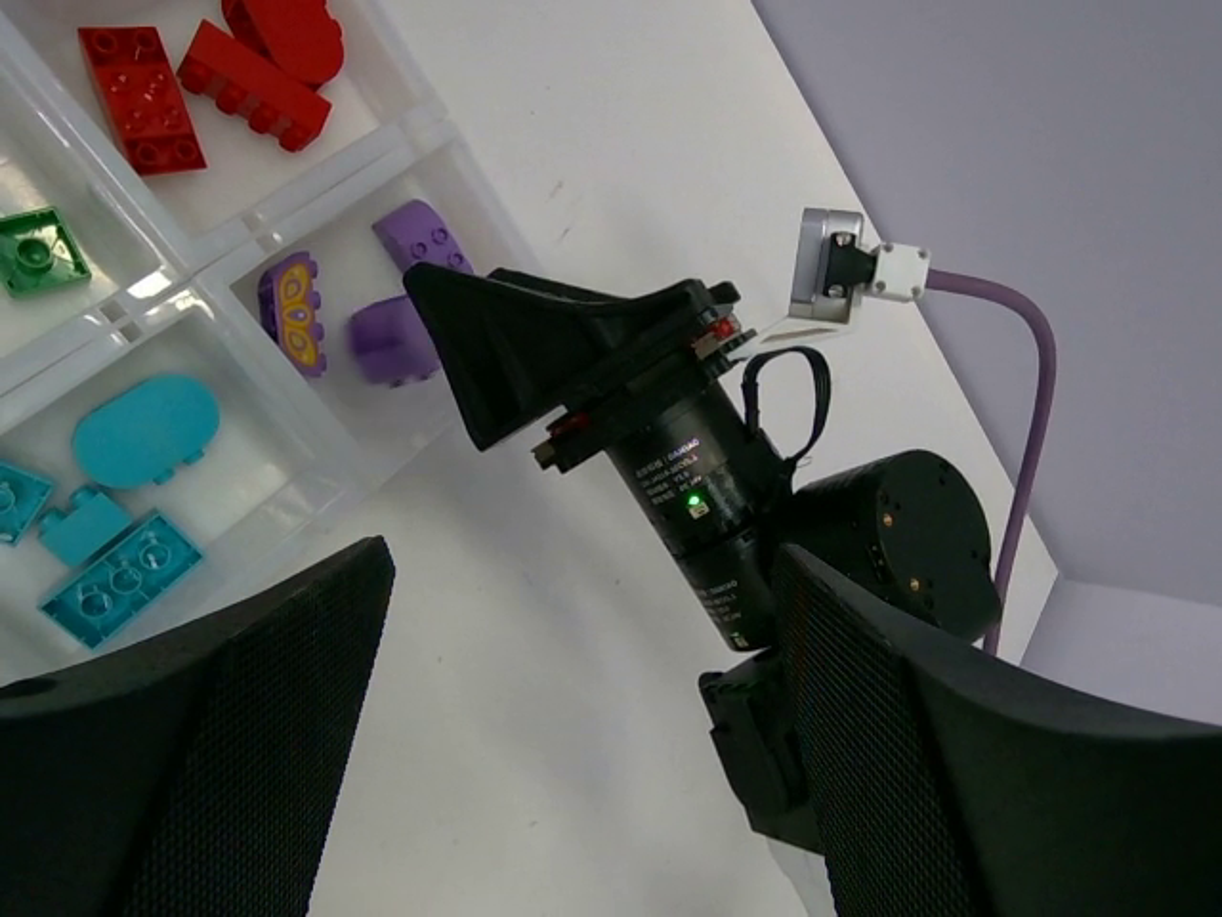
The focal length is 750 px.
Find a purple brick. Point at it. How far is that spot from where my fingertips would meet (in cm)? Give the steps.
Where the fingertips would meet: at (578, 552), depth ≈ 14.9 cm
Purple brick: at (388, 339), depth ≈ 39.2 cm
Ahead = object depth - fingertip depth = 39.2 - 14.9 = 24.3 cm
Right of the fingertips ≈ -11.0 cm
Down from the fingertips ≈ -8.3 cm
Distance = √(ahead² + right² + down²) = √(24.3² + (-11.0)² + (-8.3)²) = 27.9 cm
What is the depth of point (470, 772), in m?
0.49
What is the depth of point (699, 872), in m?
0.62
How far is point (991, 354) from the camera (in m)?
0.74
